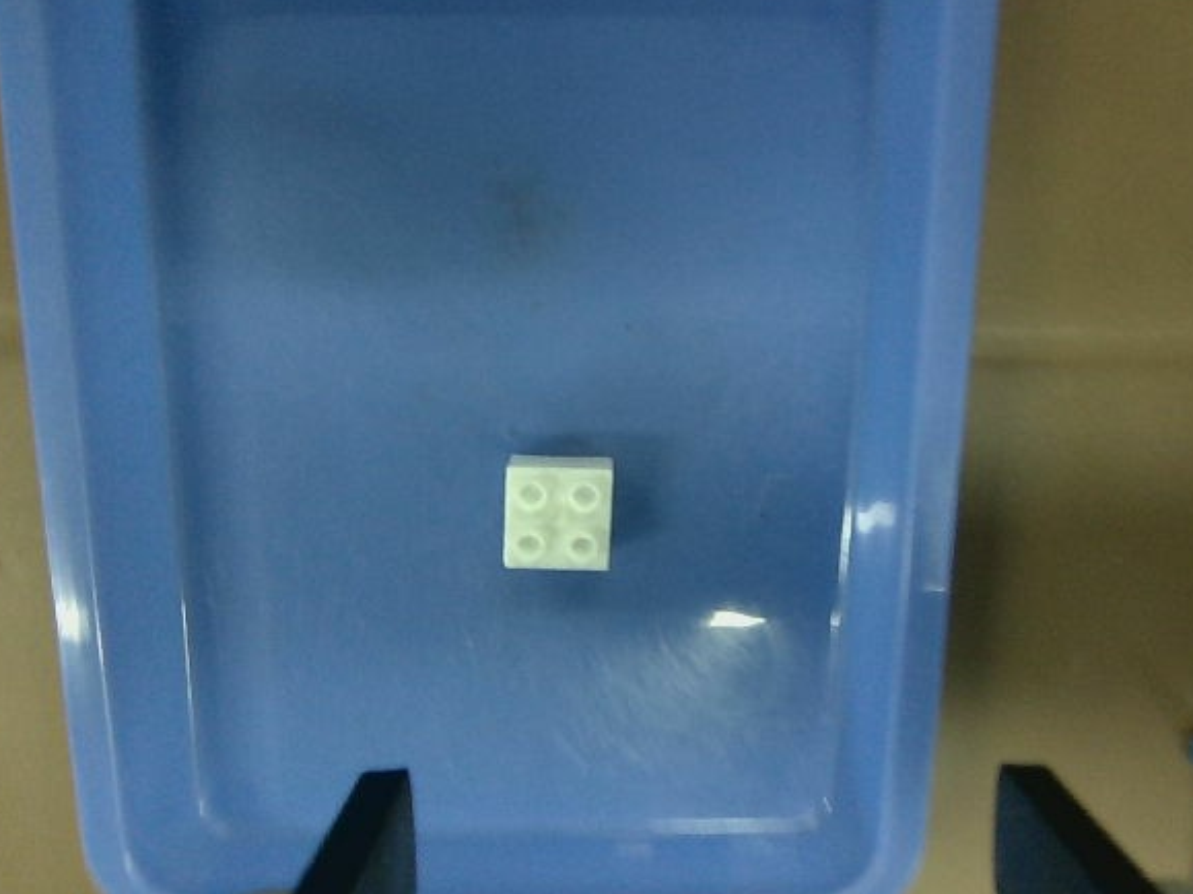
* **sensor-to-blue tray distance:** 29.2 cm
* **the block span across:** 3.2 cm
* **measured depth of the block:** 29.4 cm
